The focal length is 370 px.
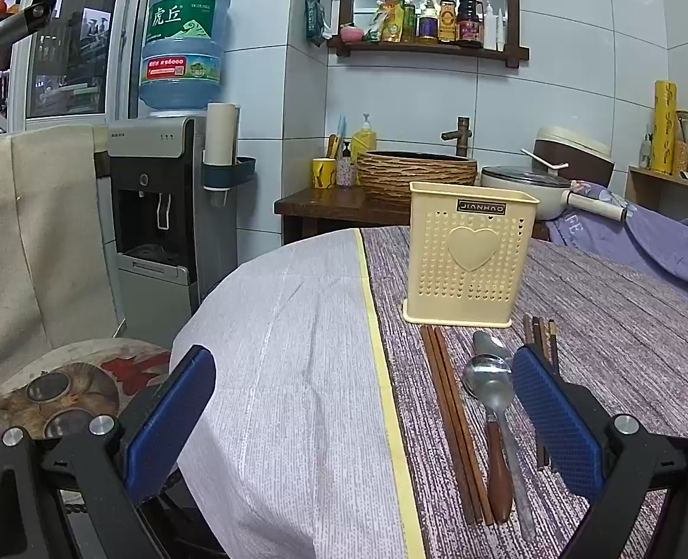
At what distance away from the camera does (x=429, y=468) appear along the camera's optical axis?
23.1 cm

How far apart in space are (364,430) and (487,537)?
0.416 feet

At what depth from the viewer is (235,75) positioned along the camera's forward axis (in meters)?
1.019

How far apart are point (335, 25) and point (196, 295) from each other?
3.773ft

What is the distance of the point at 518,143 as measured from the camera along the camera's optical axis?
4.088 feet

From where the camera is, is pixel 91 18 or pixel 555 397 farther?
pixel 91 18

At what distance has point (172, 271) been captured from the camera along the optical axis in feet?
3.241

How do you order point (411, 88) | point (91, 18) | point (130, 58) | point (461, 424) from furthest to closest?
point (411, 88) > point (130, 58) > point (91, 18) > point (461, 424)

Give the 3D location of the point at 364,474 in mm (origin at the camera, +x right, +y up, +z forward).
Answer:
(12, -135, 228)

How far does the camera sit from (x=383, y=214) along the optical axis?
3.311 feet

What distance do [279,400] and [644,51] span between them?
1.782 metres

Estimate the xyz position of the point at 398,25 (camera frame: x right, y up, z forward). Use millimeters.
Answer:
(192, 929, 1109)

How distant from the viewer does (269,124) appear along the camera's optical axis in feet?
3.470

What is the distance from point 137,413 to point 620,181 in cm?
168.3

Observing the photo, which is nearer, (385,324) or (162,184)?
(385,324)

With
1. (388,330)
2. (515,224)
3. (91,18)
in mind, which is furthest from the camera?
(91,18)

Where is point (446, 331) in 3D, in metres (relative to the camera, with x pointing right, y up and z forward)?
(0.117, -0.061, 0.410)

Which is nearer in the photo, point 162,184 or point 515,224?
point 515,224

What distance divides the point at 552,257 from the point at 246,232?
3.102ft

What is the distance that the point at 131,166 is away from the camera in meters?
0.903

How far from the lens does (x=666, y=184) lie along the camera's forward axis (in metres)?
1.014

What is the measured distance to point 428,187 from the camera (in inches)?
17.04

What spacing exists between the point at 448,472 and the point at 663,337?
1.240 ft
